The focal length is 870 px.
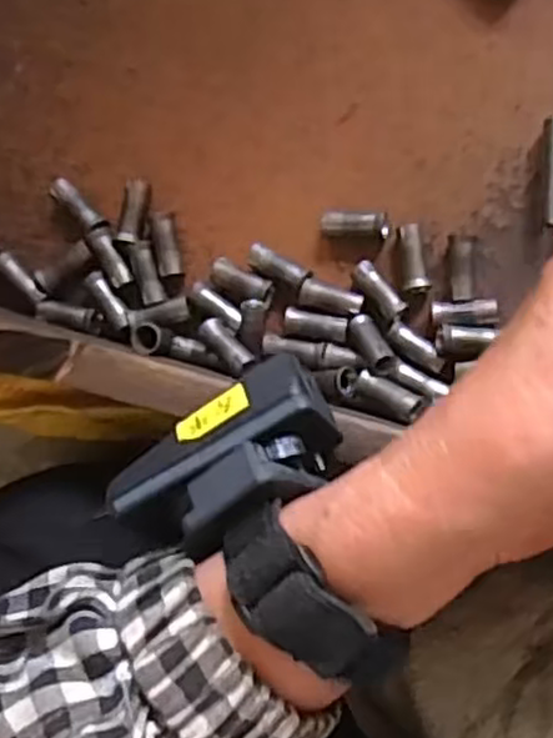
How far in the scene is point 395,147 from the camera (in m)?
0.340

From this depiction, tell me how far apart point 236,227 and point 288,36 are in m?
0.077

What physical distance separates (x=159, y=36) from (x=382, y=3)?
0.295ft

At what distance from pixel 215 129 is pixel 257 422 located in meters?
0.152

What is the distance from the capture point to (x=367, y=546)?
22.4cm

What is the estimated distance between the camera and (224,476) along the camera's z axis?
0.830 feet

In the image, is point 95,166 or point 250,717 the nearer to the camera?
point 250,717

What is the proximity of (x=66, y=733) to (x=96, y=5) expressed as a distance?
27.9 centimetres

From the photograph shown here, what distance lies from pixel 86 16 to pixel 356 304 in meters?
0.162

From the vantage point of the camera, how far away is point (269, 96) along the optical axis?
35.4cm

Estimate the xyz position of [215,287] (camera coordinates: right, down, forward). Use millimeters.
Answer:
(-23, -31, 348)

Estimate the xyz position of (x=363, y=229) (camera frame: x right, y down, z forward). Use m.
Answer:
(0.034, -0.053, 0.330)

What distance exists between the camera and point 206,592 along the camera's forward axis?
9.69 inches

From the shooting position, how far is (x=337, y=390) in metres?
0.322

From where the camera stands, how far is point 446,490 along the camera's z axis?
0.214m

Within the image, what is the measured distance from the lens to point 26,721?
0.238 m

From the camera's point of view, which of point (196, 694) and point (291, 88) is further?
point (291, 88)

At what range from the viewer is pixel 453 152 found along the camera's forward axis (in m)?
0.332

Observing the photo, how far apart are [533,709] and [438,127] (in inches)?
8.86

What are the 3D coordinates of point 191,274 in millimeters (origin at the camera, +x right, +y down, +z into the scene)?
(-33, -37, 358)

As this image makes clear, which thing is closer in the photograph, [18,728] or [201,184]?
[18,728]
